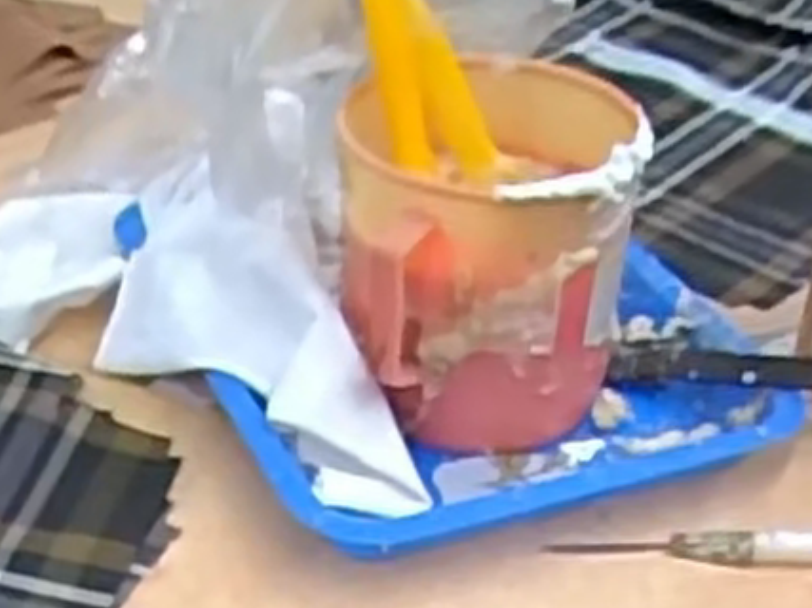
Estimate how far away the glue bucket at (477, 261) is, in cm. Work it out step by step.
Endpoints: (495, 56), (495, 453)
Actual size ≈ 15.9 cm
Size in pixels = 453 - 56 = 397 px
Focal length ≈ 1520 px
Distance = focal length · actual size / size in pixels = 1520 · 15.9 / 397 = 60.9 cm
